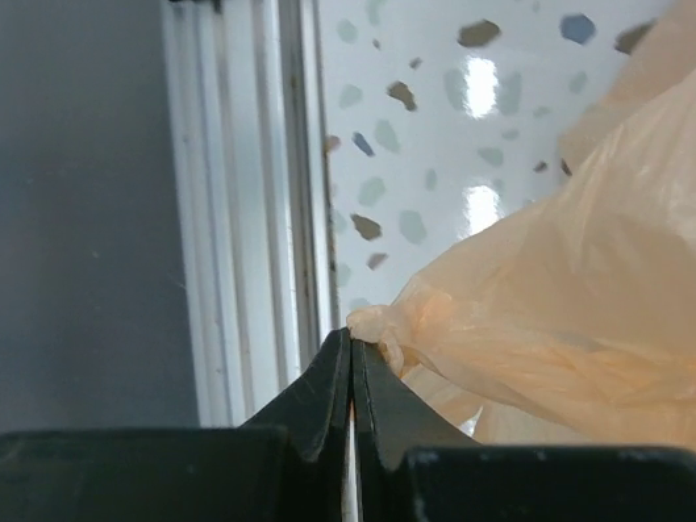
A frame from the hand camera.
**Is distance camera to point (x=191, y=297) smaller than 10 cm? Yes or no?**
No

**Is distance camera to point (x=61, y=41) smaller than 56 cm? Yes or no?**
Yes

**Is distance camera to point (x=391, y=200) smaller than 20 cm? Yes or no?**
No

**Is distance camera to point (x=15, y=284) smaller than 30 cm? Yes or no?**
No

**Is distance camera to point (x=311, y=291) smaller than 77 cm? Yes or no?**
Yes

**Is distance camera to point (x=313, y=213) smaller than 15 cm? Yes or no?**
No

